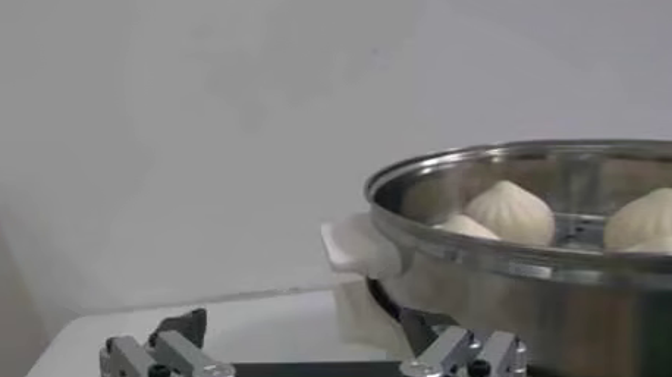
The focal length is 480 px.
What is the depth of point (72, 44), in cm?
59.7
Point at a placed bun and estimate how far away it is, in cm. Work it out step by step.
Location: (506, 207)
Edge pixels: (482, 193), (551, 238)
Size in pixels = √((551 − 482)² + (238 − 193)²) = 82 px
Real size ≈ 6.6 cm
Depth = focal length × real size ÷ size in pixels = 480 × 6.6 ÷ 82 = 38.6 cm
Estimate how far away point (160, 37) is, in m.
0.598
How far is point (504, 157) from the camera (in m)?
0.452
